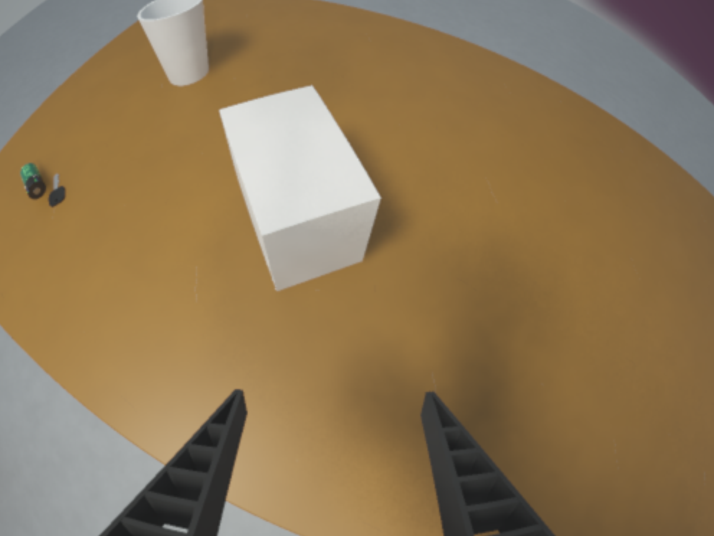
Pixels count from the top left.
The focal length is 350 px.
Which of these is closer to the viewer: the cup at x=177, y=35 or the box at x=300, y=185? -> box
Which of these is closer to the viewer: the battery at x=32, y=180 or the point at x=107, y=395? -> point at x=107, y=395
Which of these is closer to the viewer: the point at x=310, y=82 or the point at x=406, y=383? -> point at x=406, y=383
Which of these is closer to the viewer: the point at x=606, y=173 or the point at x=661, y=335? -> point at x=661, y=335
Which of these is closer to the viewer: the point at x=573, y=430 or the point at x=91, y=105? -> point at x=573, y=430
